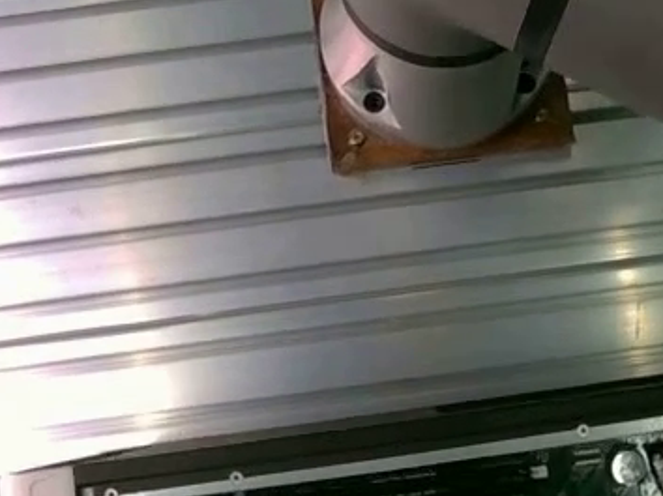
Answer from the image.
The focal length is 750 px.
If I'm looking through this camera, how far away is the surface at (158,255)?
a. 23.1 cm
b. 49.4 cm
b. 49.4 cm
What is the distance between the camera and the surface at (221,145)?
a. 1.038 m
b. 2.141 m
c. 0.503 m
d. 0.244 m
c. 0.503 m
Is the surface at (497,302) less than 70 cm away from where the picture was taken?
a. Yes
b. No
a. Yes
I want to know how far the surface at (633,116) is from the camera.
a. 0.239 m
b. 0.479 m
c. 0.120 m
b. 0.479 m
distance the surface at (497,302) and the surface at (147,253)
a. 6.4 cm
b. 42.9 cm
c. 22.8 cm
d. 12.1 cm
c. 22.8 cm
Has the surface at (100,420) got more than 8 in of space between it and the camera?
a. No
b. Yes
b. Yes
